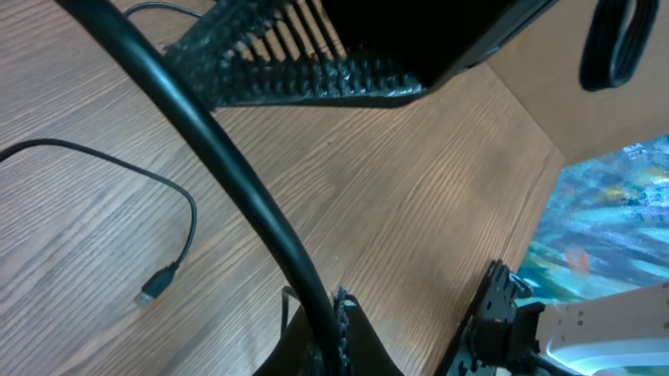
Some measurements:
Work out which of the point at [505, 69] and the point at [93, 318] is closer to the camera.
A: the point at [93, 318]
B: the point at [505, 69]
A
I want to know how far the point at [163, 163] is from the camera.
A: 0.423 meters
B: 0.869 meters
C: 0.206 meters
A
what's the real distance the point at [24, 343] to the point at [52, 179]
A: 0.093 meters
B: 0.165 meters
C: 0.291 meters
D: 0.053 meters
B
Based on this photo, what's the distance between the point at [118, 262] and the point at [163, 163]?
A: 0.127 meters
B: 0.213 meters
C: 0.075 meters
A
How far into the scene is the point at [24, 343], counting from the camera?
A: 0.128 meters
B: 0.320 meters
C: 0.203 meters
B
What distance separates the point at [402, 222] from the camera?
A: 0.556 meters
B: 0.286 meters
A
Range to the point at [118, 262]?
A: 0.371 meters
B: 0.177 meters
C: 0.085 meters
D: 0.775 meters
A
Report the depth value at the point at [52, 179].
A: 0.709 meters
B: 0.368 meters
B
